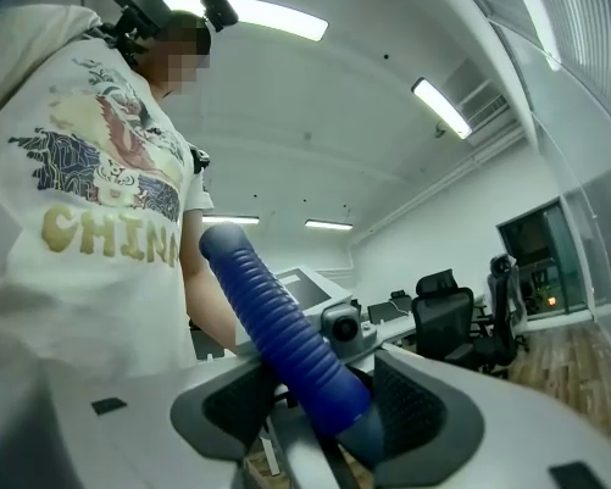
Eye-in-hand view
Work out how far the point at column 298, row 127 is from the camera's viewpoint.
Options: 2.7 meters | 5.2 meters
2.7 meters
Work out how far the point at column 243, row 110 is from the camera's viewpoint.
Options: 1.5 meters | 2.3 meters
2.3 meters
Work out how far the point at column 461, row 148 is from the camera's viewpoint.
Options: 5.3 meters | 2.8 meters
2.8 meters
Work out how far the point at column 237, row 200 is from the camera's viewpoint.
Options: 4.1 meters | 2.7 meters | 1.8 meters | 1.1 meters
4.1 meters
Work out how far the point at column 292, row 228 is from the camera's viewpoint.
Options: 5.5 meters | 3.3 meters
5.5 meters
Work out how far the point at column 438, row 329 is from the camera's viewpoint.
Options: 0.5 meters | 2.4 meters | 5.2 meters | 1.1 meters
1.1 meters
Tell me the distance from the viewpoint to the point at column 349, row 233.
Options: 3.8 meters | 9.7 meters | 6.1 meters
6.1 meters
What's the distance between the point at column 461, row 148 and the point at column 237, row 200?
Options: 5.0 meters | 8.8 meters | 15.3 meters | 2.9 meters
5.0 meters
